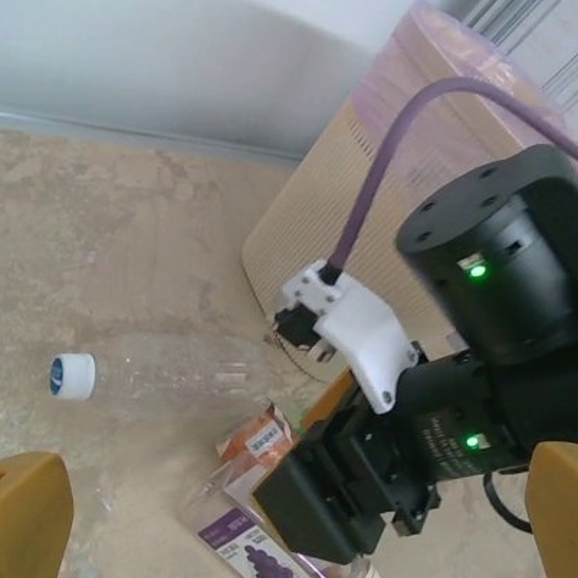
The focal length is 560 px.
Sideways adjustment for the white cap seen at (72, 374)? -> Left: 14.4 cm
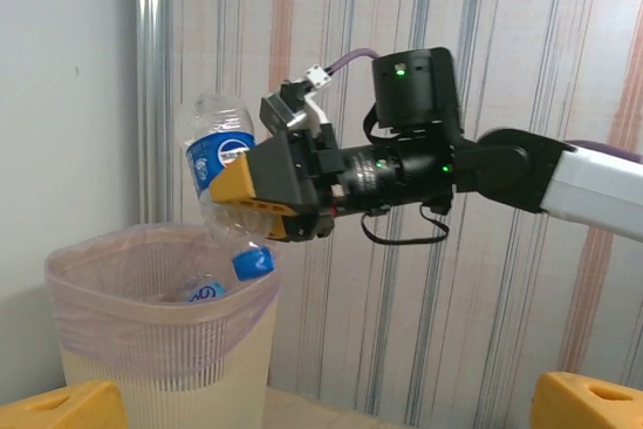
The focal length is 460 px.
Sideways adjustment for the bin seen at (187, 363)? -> Left: 14.0 cm
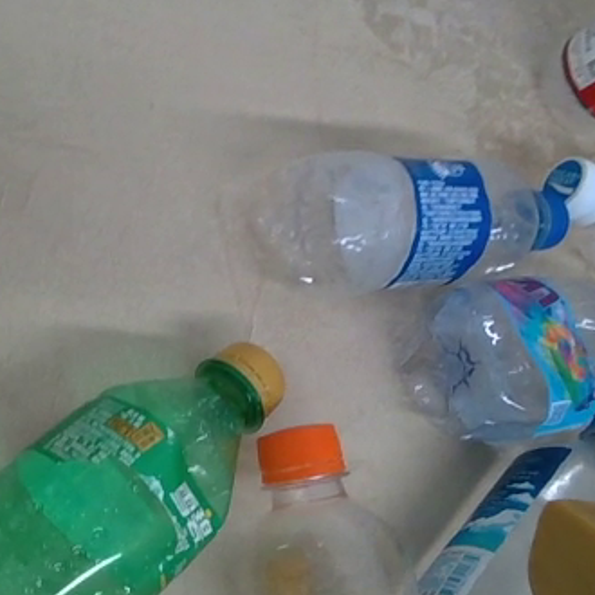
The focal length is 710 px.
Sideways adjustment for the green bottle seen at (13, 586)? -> Left: 5.1 cm
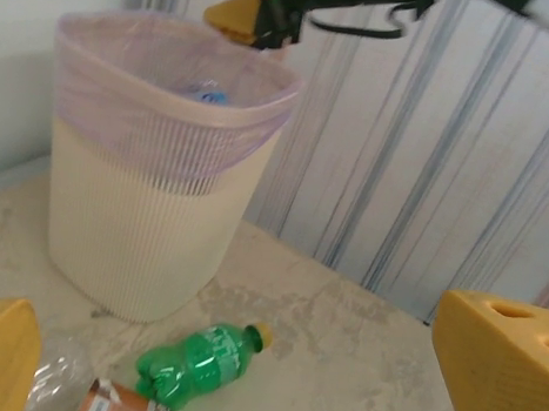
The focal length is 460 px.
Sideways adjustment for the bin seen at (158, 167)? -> Left: 7.0 cm
